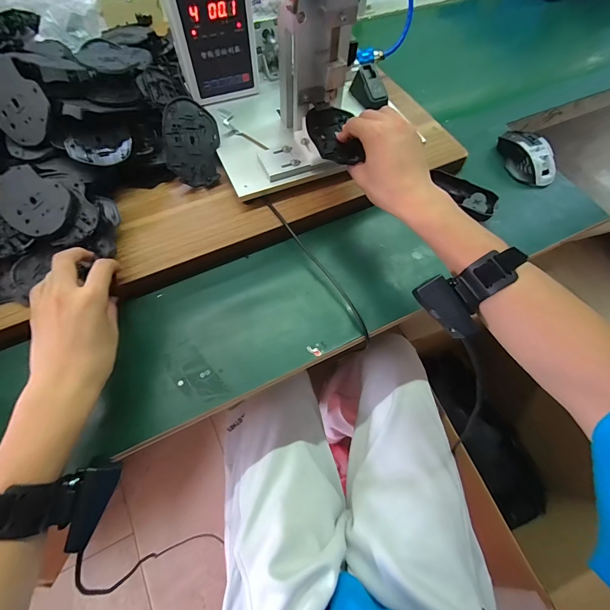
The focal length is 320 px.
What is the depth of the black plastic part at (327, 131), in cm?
42.4
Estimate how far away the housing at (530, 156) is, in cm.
53.5
